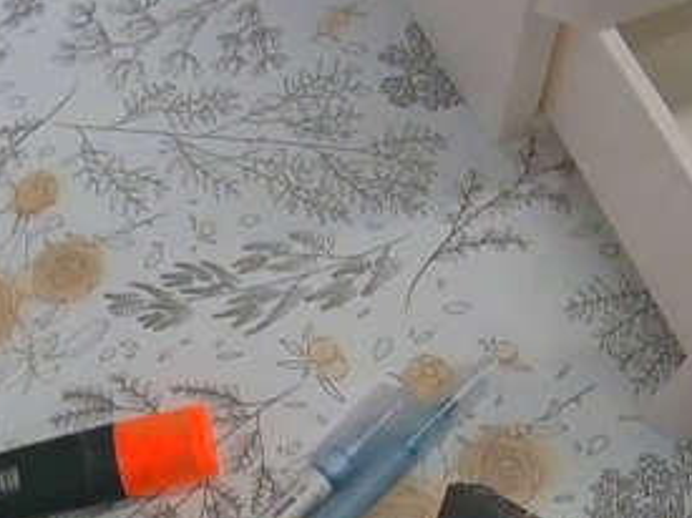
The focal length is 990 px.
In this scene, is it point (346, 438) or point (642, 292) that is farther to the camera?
point (642, 292)

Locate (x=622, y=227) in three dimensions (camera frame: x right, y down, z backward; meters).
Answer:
(0.094, -0.010, -0.361)

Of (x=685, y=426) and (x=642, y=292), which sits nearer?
(x=685, y=426)

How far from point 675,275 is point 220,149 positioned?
0.17 metres

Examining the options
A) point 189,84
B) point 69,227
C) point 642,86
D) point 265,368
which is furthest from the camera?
point 189,84

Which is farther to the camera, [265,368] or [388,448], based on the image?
[265,368]

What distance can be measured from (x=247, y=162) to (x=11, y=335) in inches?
4.52

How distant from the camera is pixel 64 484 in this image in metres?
0.32

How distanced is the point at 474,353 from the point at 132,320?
0.409 feet

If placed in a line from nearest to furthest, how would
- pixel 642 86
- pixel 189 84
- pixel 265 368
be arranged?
pixel 642 86 < pixel 265 368 < pixel 189 84

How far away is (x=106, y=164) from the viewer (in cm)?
39.7

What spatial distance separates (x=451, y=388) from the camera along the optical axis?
0.35 metres

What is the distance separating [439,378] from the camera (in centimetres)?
35.1

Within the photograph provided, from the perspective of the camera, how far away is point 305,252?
376mm

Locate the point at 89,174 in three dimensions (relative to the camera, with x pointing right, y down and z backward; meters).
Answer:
(-0.103, -0.034, -0.395)

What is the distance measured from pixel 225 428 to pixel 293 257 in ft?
0.23

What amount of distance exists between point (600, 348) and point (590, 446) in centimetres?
3.6

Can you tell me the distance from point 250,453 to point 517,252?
0.12m

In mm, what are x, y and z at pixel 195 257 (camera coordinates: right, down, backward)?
(-58, 0, -376)

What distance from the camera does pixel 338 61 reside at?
1.373 ft

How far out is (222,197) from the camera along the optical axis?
388 mm

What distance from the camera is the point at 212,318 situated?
363 mm

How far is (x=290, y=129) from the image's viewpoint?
1.322 ft
